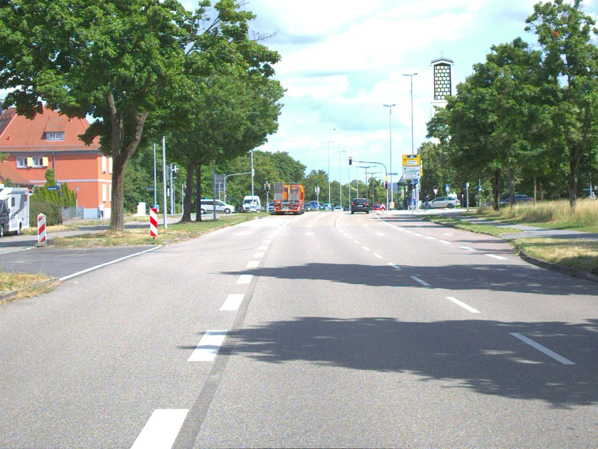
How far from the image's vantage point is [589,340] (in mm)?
15156

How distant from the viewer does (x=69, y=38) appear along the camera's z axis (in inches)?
1880

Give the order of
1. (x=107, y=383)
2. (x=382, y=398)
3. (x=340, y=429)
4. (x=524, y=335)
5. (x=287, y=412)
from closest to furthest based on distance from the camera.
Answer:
(x=340, y=429), (x=287, y=412), (x=382, y=398), (x=107, y=383), (x=524, y=335)

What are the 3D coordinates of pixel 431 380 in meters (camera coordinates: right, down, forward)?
(1.19, 1.39, 11.55)

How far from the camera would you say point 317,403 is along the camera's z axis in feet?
33.2

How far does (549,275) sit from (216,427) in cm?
2033

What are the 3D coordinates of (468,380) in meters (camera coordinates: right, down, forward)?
(1.54, 1.41, 11.62)

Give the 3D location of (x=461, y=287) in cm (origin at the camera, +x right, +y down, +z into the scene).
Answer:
(310, 119, 2452)

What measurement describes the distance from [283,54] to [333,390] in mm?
41742

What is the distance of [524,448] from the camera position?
837cm

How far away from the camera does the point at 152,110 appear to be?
55.2 m

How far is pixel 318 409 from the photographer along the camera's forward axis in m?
9.88

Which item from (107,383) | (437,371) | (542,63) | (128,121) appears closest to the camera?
(107,383)

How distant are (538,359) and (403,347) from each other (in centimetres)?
159

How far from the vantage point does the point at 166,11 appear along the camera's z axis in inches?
1834

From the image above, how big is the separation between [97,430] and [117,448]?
69 cm

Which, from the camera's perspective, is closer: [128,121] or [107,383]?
[107,383]

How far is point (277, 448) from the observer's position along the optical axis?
8359 mm

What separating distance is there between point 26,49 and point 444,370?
127ft

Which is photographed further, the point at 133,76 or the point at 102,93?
the point at 102,93

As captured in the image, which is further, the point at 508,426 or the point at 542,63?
the point at 542,63

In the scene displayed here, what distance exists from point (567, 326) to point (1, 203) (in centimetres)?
6289

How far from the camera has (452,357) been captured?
1336cm
